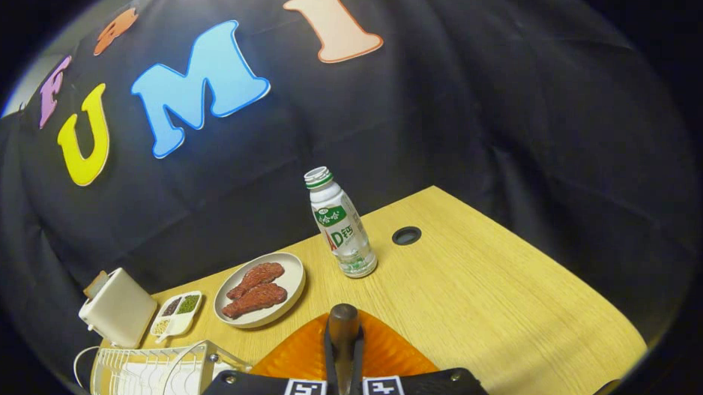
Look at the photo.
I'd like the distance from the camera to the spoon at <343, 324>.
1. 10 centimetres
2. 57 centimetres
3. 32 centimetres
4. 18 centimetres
1.

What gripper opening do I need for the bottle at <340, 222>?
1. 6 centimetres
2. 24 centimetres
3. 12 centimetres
1.

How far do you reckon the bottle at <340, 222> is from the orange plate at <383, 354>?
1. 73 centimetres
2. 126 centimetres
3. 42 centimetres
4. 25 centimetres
4.

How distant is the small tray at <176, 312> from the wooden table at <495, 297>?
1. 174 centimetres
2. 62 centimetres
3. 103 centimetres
2.

